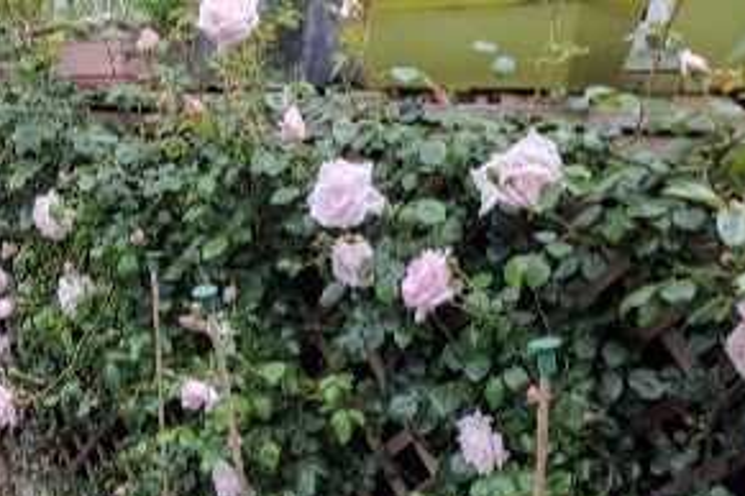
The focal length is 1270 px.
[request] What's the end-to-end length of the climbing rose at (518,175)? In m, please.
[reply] 0.096
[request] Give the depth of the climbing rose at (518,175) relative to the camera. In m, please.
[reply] 1.336
